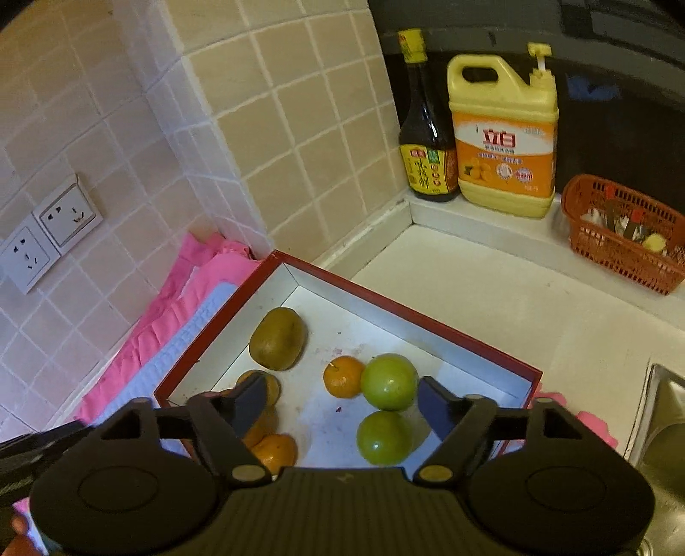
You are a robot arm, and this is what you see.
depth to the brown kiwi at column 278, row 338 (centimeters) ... 31.4
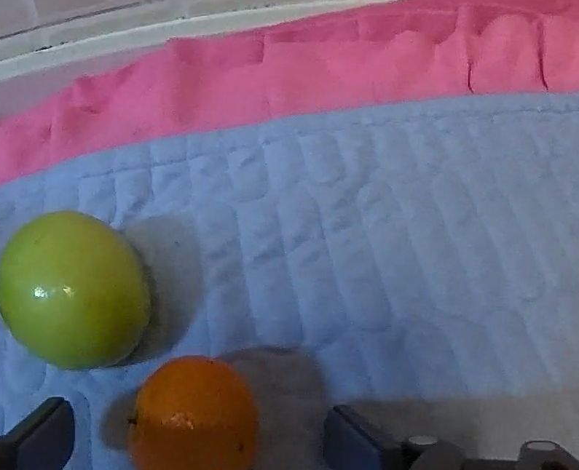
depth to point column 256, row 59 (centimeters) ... 25.7
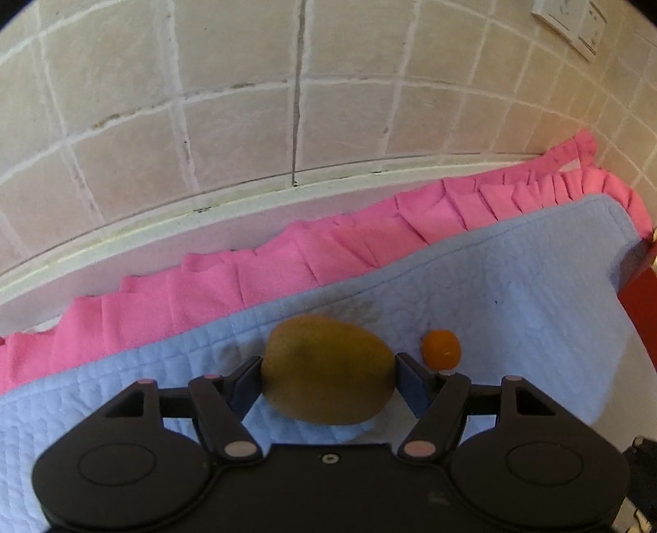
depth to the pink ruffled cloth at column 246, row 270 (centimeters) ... 20.0
